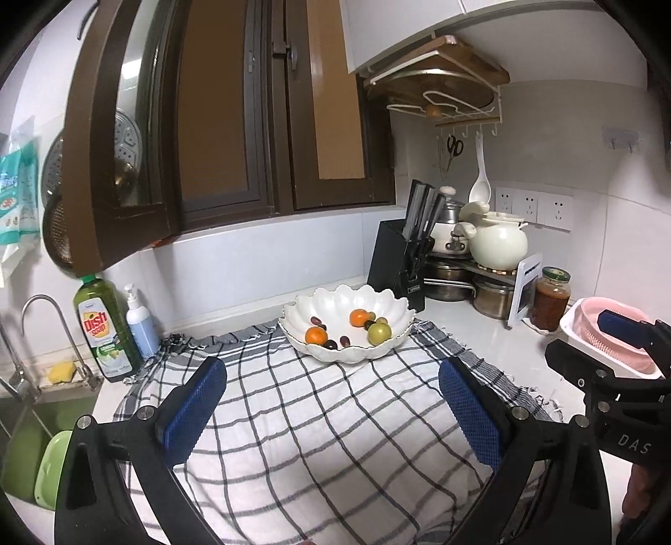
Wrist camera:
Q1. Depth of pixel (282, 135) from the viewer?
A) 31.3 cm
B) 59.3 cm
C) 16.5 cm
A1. B) 59.3 cm

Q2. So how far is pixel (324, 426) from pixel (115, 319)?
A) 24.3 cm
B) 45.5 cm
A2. B) 45.5 cm

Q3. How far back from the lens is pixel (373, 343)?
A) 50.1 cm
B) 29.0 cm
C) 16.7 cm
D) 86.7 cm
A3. A) 50.1 cm

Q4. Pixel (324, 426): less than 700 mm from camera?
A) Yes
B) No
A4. A) Yes

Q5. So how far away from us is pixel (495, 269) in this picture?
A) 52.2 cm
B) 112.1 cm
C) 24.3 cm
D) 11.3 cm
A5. A) 52.2 cm

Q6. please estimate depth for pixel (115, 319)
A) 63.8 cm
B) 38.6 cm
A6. B) 38.6 cm

